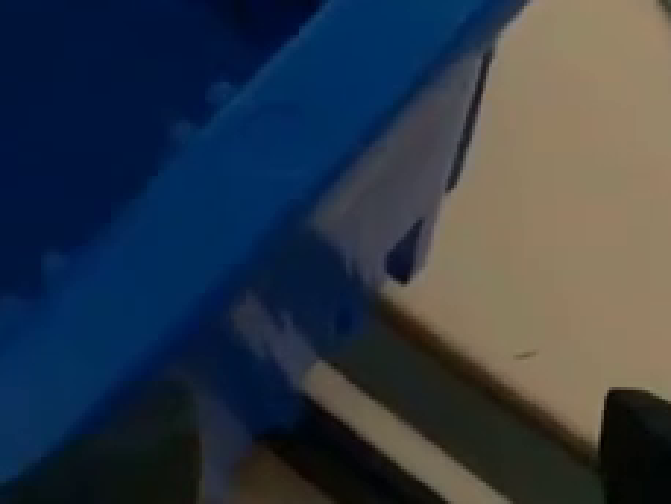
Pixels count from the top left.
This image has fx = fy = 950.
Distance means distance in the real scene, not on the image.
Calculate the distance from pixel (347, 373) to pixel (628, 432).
Around 221 millimeters.
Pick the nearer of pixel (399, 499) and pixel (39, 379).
Pixel (39, 379).
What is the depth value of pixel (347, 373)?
Around 315 millimeters.
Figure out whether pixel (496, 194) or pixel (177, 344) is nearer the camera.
Pixel (177, 344).
